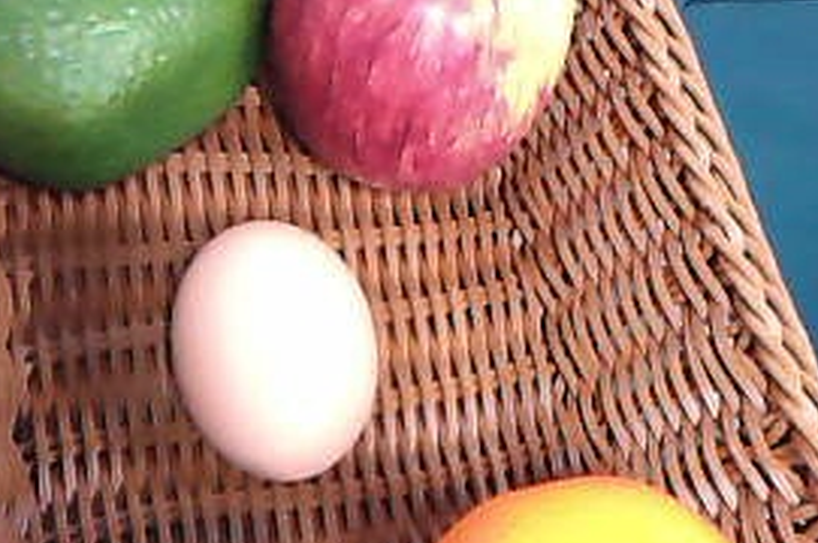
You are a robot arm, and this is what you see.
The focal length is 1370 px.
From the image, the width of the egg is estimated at 43mm.
